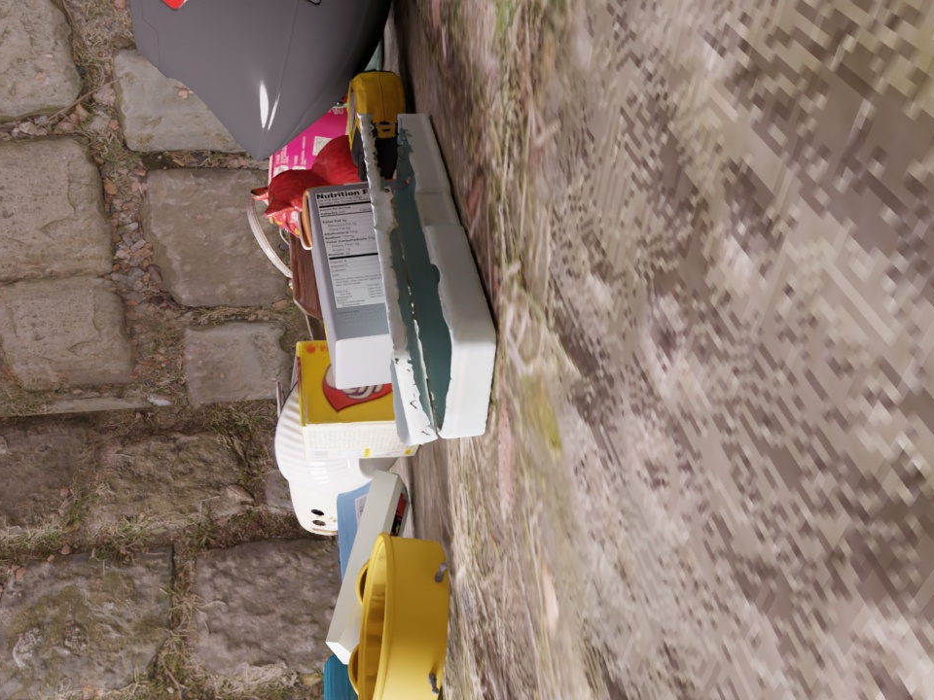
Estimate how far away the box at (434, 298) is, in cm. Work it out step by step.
Edge pixels: (409, 114), (453, 438)
Physical size ≈ 16.6 cm
Size in the image = √((453 − 409)² + (438 − 114)²) = 327 px
Focal length ≈ 890 px
Depth = focal length × physical size ÷ size in the image = 890 × 16.6 ÷ 327 = 45.2 cm
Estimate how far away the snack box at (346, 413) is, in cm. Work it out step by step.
Edge pixels: (304, 446), (417, 447)
Physical size ≈ 7.8 cm
Size in the image = √((417 − 304)² + (447 − 446)²) = 113 px
Depth = focal length × physical size ÷ size in the image = 890 × 7.8 ÷ 113 = 61.4 cm
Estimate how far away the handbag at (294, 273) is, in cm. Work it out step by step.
Edge pixels: (247, 200), (325, 338)
Physical size ≈ 18.3 cm
Size in the image = √((325 − 247)² + (338 − 200)²) = 159 px
Depth = focal length × physical size ÷ size in the image = 890 × 18.3 ÷ 159 = 102.4 cm
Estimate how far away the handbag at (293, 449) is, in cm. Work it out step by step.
Edge pixels: (291, 372), (336, 533)
Physical size ≈ 18.2 cm
Size in the image = √((336 − 291)² + (533 − 372)²) = 167 px
Depth = focal length × physical size ÷ size in the image = 890 × 18.2 ÷ 167 = 97.0 cm
